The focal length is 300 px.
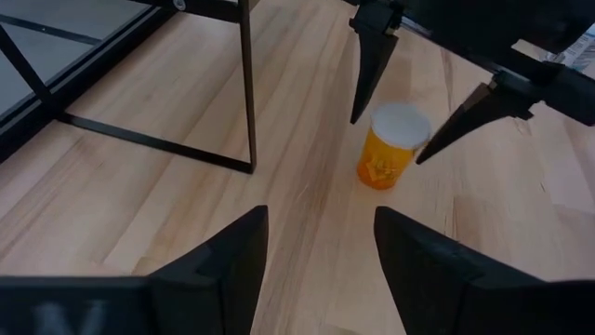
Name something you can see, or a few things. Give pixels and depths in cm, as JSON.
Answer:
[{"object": "white cap", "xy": [401, 122], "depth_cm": 23.2}]

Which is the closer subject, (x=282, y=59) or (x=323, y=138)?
(x=323, y=138)

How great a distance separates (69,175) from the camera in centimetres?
25.0

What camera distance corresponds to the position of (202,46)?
1.252 ft

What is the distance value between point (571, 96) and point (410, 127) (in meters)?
0.092

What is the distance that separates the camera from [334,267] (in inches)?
8.79

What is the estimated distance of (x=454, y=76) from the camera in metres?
0.392

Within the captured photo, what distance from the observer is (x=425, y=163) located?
0.295 meters

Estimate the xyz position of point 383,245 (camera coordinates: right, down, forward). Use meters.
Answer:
(0.027, 0.024, 0.098)

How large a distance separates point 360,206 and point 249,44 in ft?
0.510

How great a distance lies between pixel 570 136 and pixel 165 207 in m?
0.434

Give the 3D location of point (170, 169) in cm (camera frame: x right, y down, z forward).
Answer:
(-11.3, 0.0, 26.3)

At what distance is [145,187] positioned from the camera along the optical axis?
250mm

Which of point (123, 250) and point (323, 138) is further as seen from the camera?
point (323, 138)

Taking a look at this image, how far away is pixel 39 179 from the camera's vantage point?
0.804ft

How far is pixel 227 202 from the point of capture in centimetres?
24.9

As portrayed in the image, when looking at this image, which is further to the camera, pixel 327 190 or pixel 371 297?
pixel 327 190

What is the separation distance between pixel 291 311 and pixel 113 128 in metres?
0.233
